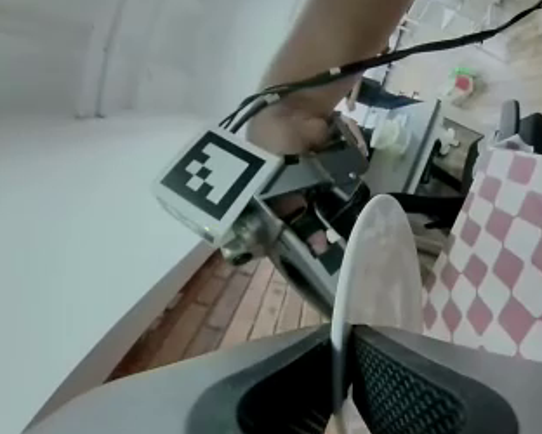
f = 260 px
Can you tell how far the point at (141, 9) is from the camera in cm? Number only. 190
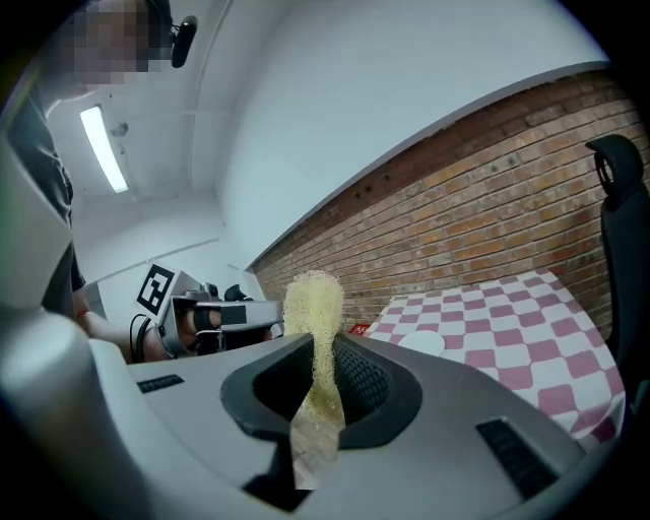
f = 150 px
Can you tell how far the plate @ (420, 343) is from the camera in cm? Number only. 41
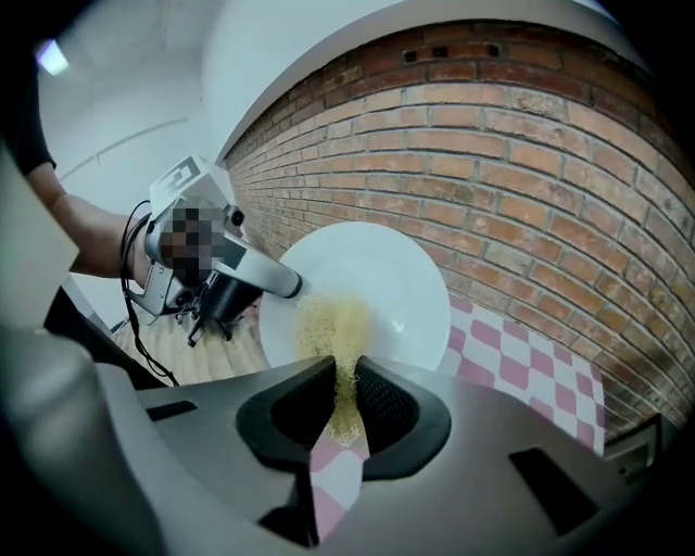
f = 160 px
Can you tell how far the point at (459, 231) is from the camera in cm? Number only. 36
